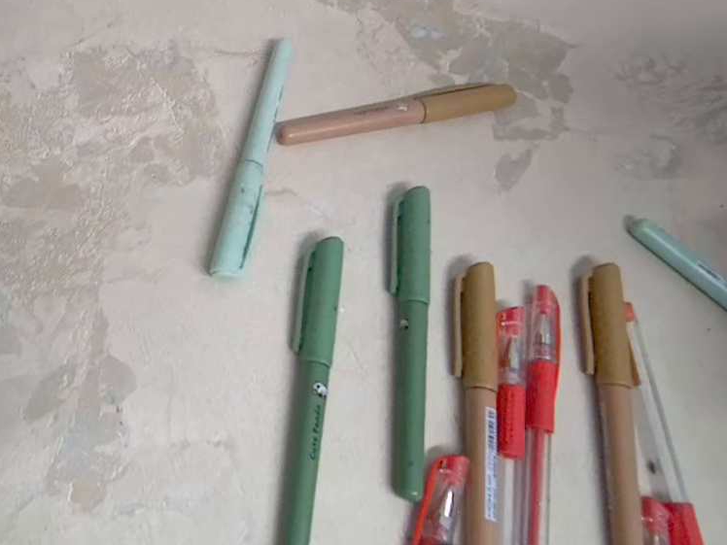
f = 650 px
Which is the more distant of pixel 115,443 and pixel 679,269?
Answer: Pixel 679,269.
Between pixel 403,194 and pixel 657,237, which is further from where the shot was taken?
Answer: Pixel 657,237.
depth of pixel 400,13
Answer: 16.2 inches.
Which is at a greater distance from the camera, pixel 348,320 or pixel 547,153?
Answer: Pixel 547,153.
